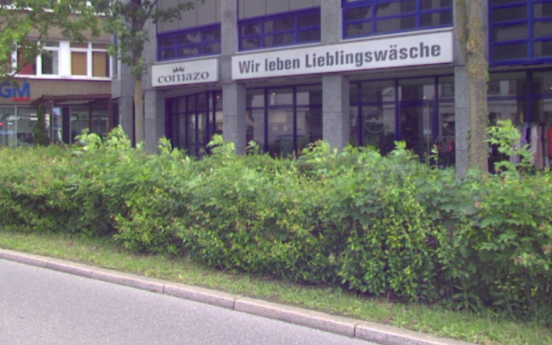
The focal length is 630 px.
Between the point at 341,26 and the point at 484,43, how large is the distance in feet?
22.2

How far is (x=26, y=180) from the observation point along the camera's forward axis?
9.10m

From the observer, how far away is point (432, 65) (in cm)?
1549

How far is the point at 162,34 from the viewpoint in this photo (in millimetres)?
21219

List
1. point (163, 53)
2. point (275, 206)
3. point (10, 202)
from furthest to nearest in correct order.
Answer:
1. point (163, 53)
2. point (10, 202)
3. point (275, 206)

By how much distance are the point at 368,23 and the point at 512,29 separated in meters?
3.54

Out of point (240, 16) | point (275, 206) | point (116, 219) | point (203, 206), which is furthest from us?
point (240, 16)

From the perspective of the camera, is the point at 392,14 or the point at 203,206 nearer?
the point at 203,206

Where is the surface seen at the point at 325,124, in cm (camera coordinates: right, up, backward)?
(160, 151, -2054)

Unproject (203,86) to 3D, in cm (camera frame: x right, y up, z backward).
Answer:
(-238, 271, -2017)

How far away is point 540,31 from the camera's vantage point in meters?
14.6

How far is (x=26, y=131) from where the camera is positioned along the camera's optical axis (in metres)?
31.2

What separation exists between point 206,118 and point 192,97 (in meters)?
2.03

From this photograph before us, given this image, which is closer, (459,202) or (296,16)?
(459,202)

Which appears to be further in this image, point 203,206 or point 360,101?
point 360,101

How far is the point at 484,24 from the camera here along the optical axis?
35.6 ft

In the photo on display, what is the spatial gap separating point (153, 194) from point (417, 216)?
3766 millimetres

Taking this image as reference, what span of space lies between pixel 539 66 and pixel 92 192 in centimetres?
1256

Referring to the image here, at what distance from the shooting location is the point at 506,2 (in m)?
15.0

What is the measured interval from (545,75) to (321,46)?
588 cm

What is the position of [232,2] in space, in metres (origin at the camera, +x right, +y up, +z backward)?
(-1.36, 5.14, -19.22)

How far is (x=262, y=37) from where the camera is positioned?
739 inches

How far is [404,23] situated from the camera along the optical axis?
631 inches
